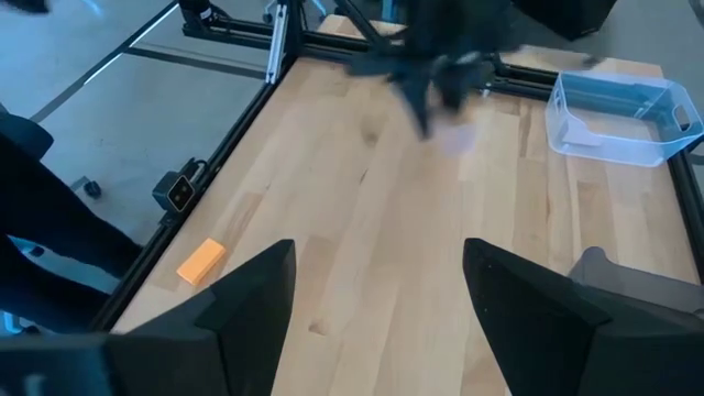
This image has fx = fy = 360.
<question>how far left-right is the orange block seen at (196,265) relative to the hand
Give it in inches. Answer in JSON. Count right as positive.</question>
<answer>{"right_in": -8.8}</answer>
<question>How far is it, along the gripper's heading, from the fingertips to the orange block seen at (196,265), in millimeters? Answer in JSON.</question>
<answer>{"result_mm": 326}</answer>
